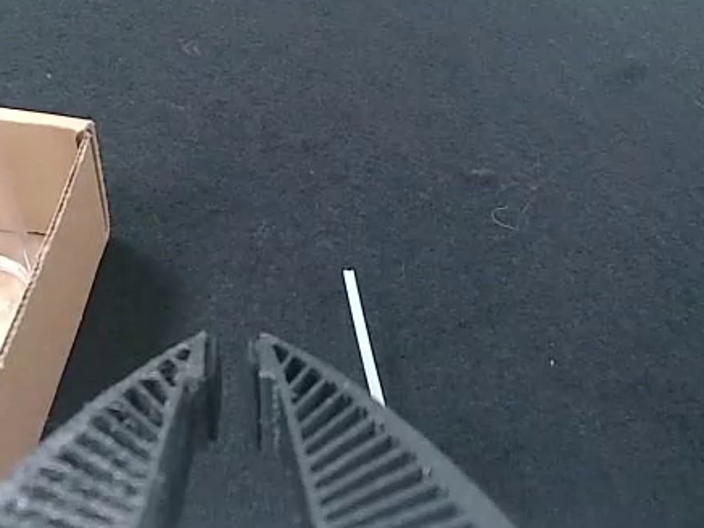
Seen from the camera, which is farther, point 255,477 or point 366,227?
point 366,227

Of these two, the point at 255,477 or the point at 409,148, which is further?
the point at 409,148

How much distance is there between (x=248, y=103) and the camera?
330 mm

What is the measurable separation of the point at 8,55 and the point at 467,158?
0.220 metres

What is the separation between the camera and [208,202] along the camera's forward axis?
11.48 inches

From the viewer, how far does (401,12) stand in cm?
38.8

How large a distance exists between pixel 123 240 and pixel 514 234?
0.506ft

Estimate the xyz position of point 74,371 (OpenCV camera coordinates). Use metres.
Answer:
(-0.093, 0.036, 0.240)

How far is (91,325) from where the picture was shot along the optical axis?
0.250m

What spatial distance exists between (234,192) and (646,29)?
243 millimetres

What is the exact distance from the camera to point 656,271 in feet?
0.968

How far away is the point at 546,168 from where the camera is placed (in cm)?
32.4

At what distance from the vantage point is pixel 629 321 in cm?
27.9

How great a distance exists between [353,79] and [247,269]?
0.124 m

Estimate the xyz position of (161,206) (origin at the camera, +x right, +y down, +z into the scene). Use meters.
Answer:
(-0.076, -0.023, 0.287)

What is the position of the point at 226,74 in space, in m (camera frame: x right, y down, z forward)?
(-0.059, -0.090, 0.340)

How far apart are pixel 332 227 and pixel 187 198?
0.198 ft

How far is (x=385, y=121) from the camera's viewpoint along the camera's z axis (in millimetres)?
333

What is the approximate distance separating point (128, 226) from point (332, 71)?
0.132 metres

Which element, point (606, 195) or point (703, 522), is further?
point (606, 195)

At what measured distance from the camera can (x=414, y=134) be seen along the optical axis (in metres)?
0.329
